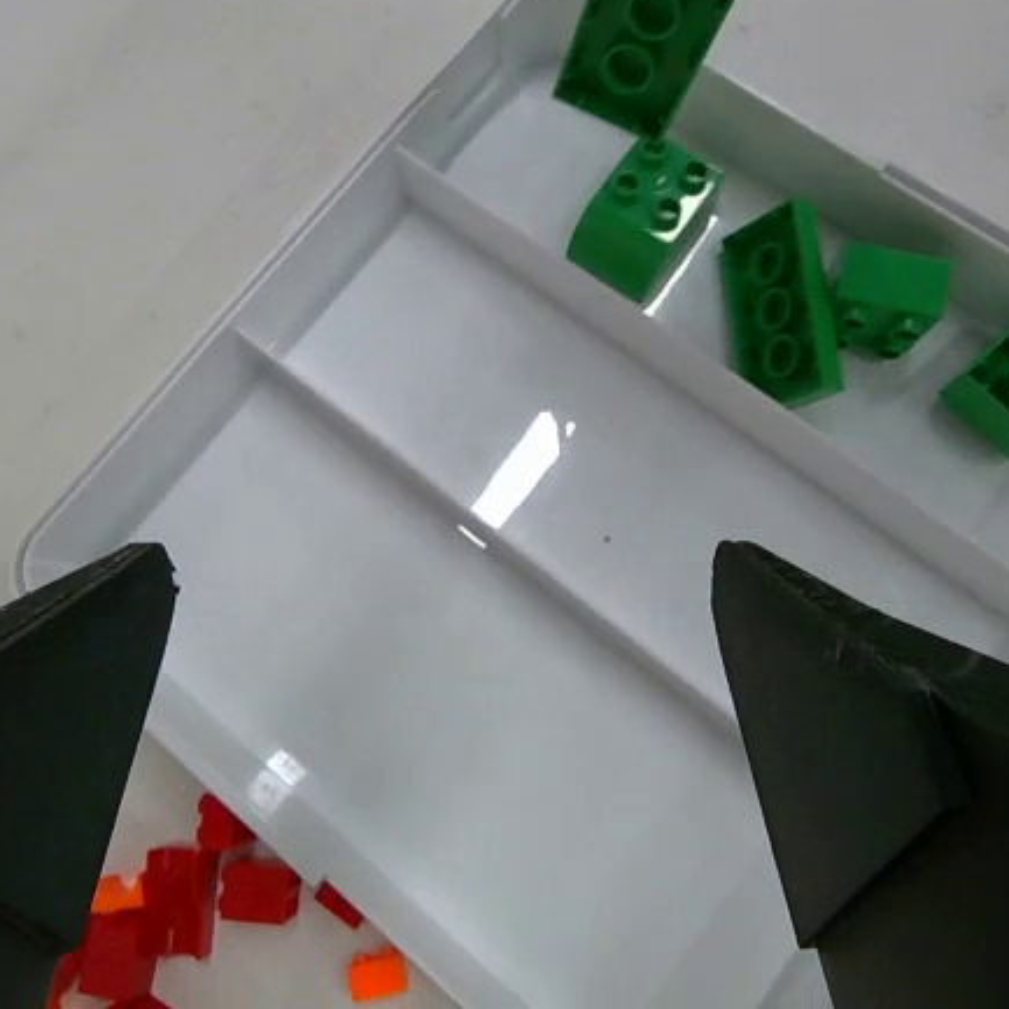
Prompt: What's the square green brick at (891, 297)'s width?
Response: 3.2 cm

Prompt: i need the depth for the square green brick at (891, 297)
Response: 27.1 cm

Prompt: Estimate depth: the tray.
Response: 30.4 cm

